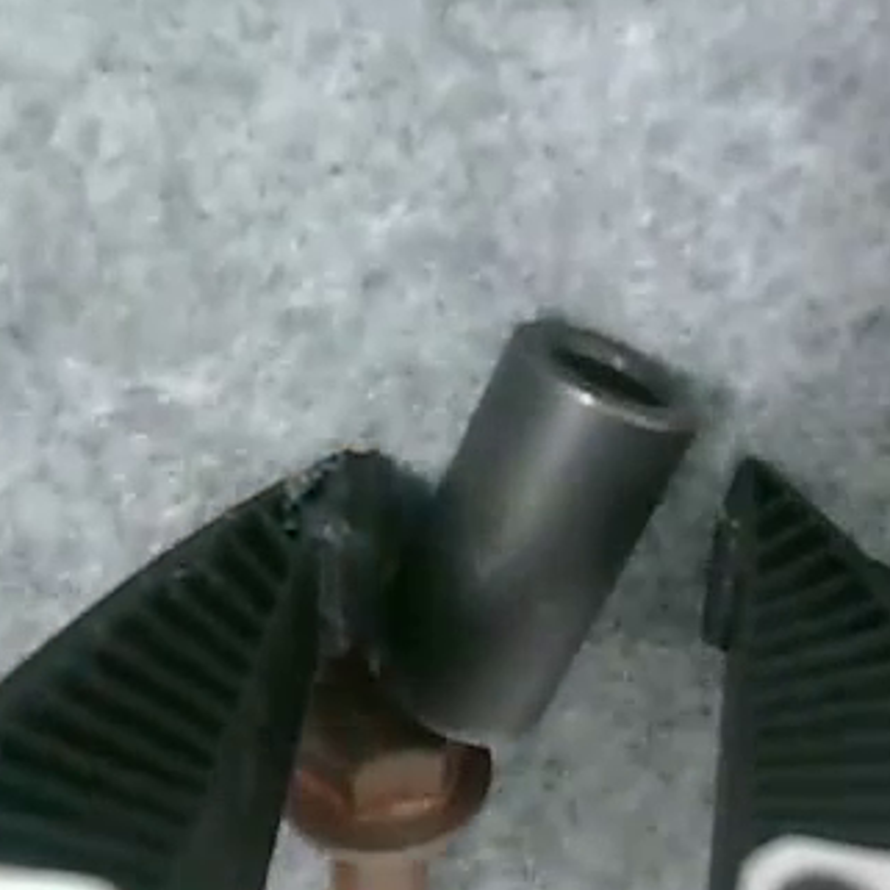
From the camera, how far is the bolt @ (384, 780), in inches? 4.4in
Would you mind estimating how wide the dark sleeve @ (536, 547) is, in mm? 17mm
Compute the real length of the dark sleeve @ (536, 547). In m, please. 0.038m
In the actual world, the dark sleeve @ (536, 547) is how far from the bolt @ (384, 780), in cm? 2.6cm
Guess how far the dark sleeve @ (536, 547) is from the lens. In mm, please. 105mm
